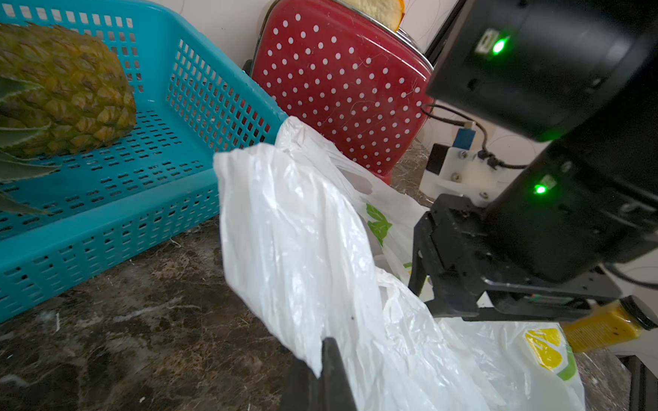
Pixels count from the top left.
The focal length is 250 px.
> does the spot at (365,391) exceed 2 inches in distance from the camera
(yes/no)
Yes
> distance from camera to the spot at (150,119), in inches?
~12.3 inches
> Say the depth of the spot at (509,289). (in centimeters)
~13.2 centimeters
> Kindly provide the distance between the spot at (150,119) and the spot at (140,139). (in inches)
~1.6 inches
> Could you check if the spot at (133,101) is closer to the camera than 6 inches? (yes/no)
No
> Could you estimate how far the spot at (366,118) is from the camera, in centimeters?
~35.4 centimeters
